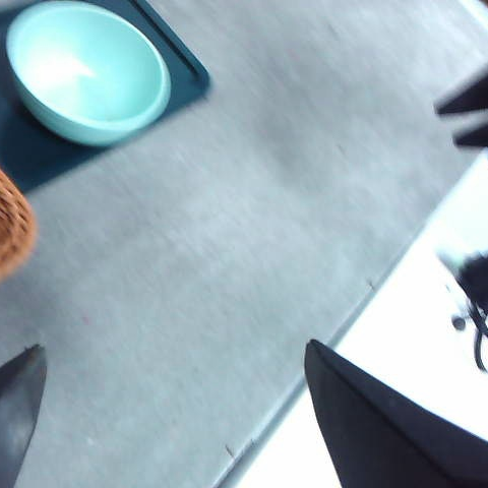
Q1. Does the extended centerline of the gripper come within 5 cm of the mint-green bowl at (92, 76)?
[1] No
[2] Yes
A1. 1

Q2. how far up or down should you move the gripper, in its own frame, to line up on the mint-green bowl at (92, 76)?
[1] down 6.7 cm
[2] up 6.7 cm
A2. 2

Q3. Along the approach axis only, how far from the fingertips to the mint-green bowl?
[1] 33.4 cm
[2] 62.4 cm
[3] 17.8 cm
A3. 1

